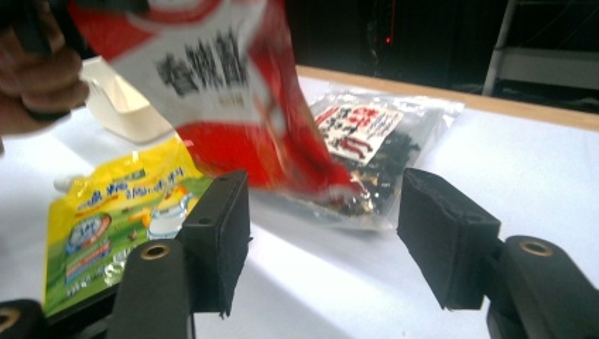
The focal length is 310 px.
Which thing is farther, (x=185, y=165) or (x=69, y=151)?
(x=69, y=151)

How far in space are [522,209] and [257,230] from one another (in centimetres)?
22.3

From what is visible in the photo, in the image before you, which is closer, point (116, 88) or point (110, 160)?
point (110, 160)

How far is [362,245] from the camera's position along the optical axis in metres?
0.24

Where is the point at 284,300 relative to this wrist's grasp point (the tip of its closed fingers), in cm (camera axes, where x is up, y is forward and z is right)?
(-8.3, 9.7, -1.9)

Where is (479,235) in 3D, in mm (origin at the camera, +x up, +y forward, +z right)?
(-15, 68, 40)

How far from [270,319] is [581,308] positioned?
7.08 inches

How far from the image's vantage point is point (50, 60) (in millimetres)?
195

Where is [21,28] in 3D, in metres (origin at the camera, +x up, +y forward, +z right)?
(0.076, 0.166, -0.150)

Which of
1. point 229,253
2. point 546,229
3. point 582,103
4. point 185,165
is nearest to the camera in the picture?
point 229,253

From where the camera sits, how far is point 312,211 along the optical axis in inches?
10.70

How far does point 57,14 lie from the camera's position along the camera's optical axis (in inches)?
7.43

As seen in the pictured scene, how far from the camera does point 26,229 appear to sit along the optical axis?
292 millimetres

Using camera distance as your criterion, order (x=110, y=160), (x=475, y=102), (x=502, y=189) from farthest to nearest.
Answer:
(x=475, y=102) → (x=110, y=160) → (x=502, y=189)

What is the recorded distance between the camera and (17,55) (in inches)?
7.21

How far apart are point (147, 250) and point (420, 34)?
1.91 meters

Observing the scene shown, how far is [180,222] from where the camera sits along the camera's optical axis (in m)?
0.25

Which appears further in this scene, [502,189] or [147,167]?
[147,167]

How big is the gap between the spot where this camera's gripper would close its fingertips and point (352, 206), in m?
0.14

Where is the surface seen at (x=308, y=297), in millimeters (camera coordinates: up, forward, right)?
(-88, 209, 7)

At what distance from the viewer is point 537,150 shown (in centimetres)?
31.8

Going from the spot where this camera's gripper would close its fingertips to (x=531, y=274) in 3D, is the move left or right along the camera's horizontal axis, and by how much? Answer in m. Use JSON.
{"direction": "right", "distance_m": 0.034}

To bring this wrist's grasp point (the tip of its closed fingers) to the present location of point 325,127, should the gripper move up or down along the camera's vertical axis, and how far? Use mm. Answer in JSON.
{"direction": "up", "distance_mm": 53}

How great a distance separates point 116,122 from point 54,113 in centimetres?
20.4

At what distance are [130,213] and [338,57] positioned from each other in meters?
1.66

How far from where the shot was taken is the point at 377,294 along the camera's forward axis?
0.21m

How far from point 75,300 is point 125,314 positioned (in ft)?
0.69
